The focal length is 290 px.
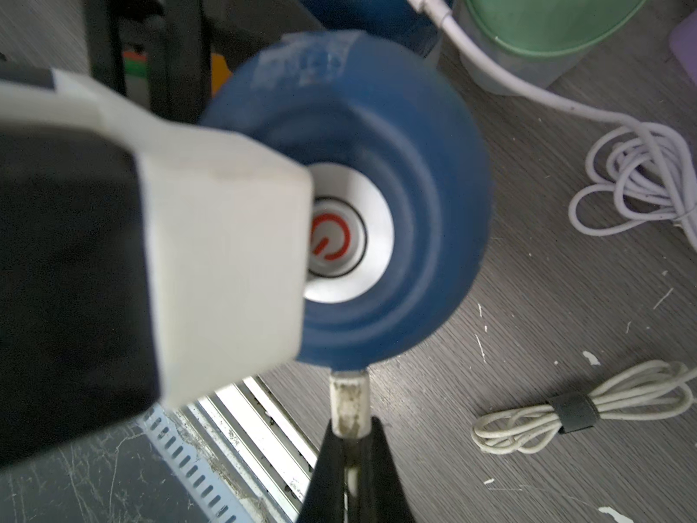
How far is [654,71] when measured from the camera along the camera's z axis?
174mm

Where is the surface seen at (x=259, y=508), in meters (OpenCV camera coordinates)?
(-0.081, 0.212, 0.271)

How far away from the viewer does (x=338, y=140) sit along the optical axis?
0.058 metres

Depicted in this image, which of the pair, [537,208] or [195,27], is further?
[537,208]

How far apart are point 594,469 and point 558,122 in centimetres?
22.4

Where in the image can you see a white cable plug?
(349,395)

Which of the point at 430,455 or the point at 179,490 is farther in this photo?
the point at 179,490

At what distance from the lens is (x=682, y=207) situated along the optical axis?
0.161m

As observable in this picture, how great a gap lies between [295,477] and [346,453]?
0.746ft

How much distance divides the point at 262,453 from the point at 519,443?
0.215 m

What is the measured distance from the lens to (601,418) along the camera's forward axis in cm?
18.7

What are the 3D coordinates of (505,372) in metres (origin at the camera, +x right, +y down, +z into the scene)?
(0.115, 0.076, 0.209)

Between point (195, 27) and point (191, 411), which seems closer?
point (195, 27)

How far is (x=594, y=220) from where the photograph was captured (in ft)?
0.616

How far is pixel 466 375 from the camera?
21.6 cm

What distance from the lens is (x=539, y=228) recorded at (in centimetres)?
19.7

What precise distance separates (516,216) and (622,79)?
98 mm

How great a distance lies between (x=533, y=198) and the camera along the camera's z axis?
19.6cm
